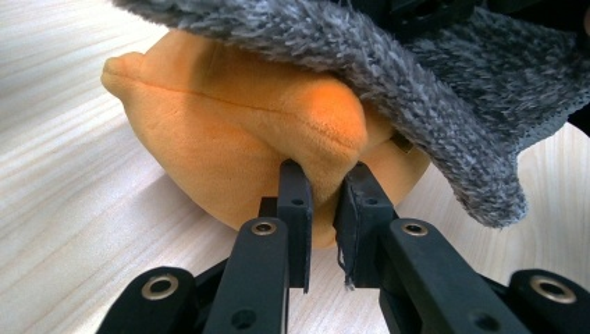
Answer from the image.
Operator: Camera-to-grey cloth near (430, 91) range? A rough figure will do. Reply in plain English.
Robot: The grey cloth near (430, 91) is at a depth of 0.09 m.
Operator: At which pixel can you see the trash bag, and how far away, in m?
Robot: The camera can't see the trash bag from here.
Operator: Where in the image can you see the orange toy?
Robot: (278, 139)
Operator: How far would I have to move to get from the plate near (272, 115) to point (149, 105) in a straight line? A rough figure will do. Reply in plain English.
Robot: There isn't a plate in this view.
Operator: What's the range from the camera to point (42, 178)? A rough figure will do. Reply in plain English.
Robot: Looking through the camera, point (42, 178) is about 0.15 m away.
